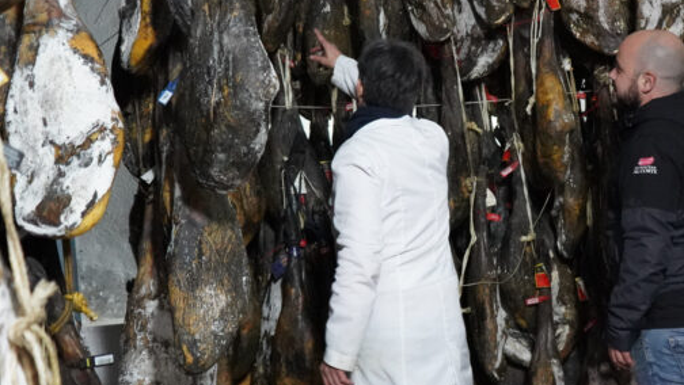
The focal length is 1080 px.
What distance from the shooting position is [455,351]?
2.95 meters

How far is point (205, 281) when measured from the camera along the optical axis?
2828 mm

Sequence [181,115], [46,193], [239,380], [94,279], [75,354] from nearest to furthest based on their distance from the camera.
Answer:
[46,193], [75,354], [181,115], [239,380], [94,279]

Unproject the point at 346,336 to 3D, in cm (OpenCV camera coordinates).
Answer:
(1, 37, 280)

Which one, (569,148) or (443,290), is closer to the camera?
(443,290)

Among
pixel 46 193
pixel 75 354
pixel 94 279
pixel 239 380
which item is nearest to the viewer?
pixel 46 193

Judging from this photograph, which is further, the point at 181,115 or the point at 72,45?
the point at 181,115

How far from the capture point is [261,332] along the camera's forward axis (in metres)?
3.50

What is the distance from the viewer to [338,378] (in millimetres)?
2828

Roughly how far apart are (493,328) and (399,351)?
3.35 ft

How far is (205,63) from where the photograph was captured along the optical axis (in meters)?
2.71

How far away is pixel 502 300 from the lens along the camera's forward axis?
3937 mm

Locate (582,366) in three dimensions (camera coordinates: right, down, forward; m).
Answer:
(0.94, 0.68, 4.13)

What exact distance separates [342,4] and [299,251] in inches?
32.8

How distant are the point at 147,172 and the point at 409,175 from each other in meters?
0.80

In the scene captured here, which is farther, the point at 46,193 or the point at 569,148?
the point at 569,148

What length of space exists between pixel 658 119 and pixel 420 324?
95 centimetres

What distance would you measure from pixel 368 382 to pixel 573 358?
1.64 m

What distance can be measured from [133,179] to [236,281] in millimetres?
1658

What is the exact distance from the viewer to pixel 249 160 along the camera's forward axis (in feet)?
8.88

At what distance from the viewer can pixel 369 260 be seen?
2.80 metres

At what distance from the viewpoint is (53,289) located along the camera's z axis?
4.02 feet

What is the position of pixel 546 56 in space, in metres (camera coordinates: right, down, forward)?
(0.73, -0.49, 3.83)
